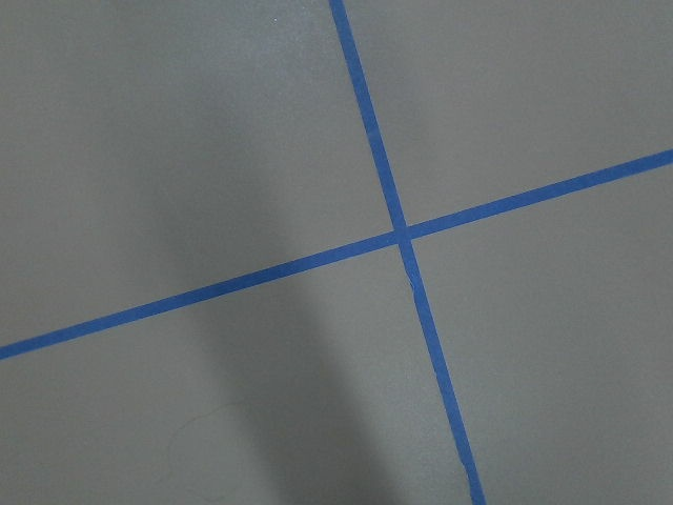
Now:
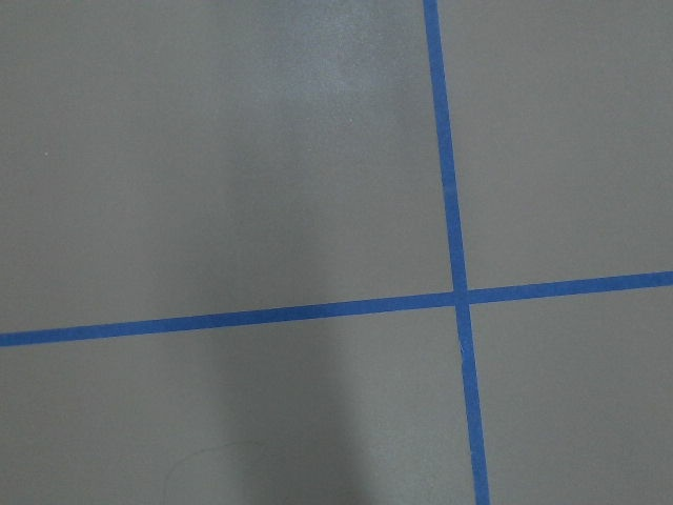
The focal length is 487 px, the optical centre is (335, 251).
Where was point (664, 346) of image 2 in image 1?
[599, 244]
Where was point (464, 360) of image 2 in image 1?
[415, 291]
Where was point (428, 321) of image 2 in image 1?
[376, 262]
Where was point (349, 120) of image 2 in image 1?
[266, 85]
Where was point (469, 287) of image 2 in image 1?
[408, 224]
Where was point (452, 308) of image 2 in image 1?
[396, 246]
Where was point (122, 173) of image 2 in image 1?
[64, 178]
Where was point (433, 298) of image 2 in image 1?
[377, 240]
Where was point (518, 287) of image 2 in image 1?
[454, 215]
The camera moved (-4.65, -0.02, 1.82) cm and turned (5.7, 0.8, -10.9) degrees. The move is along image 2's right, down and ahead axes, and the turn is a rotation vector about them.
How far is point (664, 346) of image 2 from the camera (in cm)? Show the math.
Same point in image 1: (599, 244)
Lens distortion: small
Without the rotation = (599, 244) rotated by (-5.7, -0.8, 10.9) degrees = (584, 342)
Shift in x = 584 - 664 = -80 px
Pixels from centre = 584 - 335 = 249 px
Depth = (focal length * move right - pixels from centre * move ahead) / shift = (487 * (-4.65) - 249 * 1.82) / (-80) = (-2264.55 - 453.18) / (-80) = -2717.73 / (-80) = 34.0 cm
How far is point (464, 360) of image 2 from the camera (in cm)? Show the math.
Same point in image 1: (415, 291)
Lens distortion: small
Without the rotation = (415, 291) rotated by (-5.7, -0.8, 10.9) degrees = (395, 354)
Shift in x = 395 - 464 = -69 px
Pixels from centre = 395 - 335 = 60 px
Depth = (focal length * move right - pixels from centre * move ahead) / shift = (487 * (-4.65) - 60 * 1.82) / (-69) = (-2264.55 - 109.2) / (-69) = -2373.75 / (-69) = 34.4 cm
